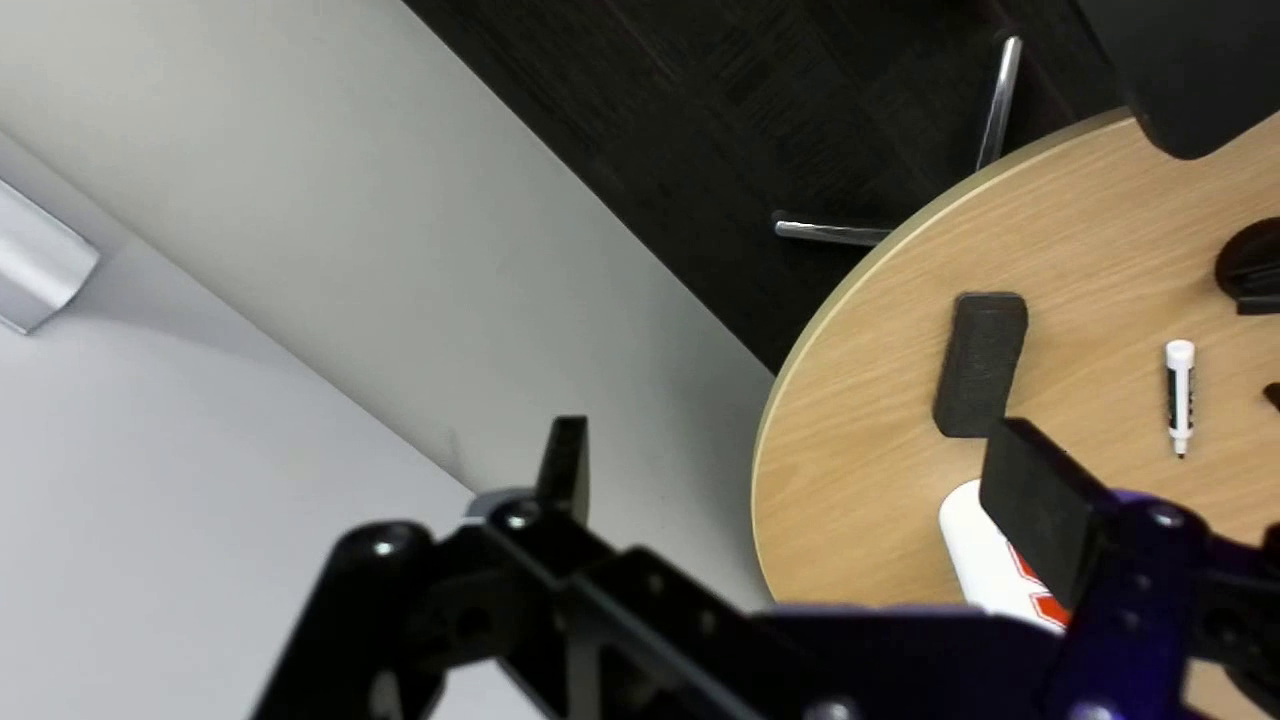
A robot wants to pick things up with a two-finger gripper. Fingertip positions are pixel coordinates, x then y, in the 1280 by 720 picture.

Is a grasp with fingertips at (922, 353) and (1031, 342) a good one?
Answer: Yes

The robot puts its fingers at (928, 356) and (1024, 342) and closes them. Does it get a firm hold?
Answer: Yes

